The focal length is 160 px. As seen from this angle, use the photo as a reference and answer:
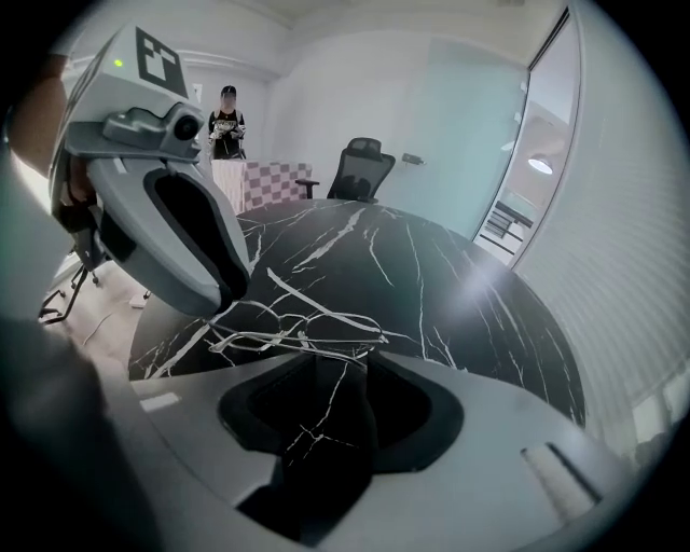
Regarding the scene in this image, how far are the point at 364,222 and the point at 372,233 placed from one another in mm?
60

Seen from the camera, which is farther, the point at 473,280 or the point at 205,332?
the point at 473,280

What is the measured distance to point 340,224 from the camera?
1.139 feet

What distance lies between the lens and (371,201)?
3.481ft

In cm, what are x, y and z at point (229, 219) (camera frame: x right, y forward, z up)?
(-8.4, 10.1, 3.9)

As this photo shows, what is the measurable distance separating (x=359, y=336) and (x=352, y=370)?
0.107 feet

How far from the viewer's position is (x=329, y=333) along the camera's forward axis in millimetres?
141

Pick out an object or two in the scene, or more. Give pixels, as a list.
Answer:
- glasses (297, 329)

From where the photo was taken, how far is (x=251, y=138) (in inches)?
75.53

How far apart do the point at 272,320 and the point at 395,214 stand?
51.7cm

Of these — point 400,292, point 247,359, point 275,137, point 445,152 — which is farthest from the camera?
point 275,137

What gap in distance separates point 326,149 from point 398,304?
2053 mm

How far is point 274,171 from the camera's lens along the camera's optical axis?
1.054m

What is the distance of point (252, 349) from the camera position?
11.3cm

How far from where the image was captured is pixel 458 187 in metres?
1.190

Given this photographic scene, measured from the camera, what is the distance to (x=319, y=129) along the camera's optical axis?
152.6 centimetres

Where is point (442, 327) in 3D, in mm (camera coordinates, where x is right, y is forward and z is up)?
(115, 168, -64)

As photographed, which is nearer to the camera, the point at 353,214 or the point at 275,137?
the point at 353,214
